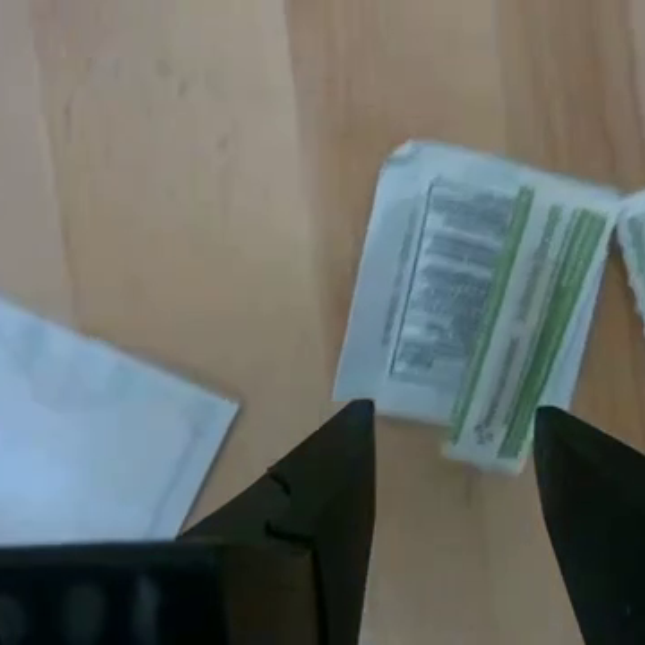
Someone meant to say 'the left one' of the plain white packet near (x=11, y=421) and the green-striped packet near (x=524, y=330), as the camera sees them, but said 'the right one' by mistake. Which did they intend, the plain white packet near (x=11, y=421) or the green-striped packet near (x=524, y=330)?
the plain white packet
After spinning the image half a turn, is the green-striped packet near (x=524, y=330) on the left-hand side?
yes
Sweeping your eyes across from the left edge, would the plain white packet near (x=11, y=421) be seen before or after the midpoint?
before
